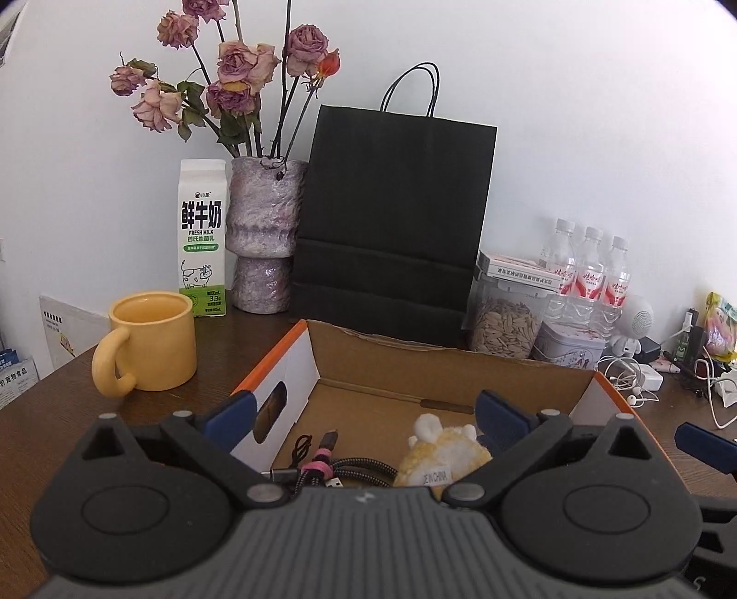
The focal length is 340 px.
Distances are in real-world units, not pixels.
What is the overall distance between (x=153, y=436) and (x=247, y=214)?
1.410ft

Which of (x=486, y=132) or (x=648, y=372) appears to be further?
(x=648, y=372)

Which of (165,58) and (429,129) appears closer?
(429,129)

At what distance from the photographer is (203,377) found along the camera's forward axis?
1.101ft

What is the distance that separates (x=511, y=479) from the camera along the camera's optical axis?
62 millimetres

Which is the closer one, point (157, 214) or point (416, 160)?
point (416, 160)

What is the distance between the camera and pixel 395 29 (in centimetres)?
45.3

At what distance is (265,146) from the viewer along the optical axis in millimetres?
517

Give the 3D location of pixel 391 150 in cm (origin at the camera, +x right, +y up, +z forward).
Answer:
(3.4, 21.2, 43.0)

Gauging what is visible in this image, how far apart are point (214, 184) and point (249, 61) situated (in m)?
0.178

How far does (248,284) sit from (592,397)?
0.489 m

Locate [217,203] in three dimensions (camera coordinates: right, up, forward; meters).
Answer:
(-0.207, 0.145, 0.434)

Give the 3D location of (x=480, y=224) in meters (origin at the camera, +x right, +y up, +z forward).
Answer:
(0.150, 0.110, 0.429)

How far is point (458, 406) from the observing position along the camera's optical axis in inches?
13.58

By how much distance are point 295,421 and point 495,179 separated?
0.475 m

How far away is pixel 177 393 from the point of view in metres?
0.301

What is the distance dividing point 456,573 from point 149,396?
13.40 inches

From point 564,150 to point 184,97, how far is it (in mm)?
609

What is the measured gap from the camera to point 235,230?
47.3 cm

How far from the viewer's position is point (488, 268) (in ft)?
1.292

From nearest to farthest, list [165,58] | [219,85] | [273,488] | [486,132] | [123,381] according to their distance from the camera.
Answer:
[273,488] < [123,381] < [219,85] < [486,132] < [165,58]

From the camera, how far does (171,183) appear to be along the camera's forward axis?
58.8cm

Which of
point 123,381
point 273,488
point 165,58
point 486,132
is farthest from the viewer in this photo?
point 165,58
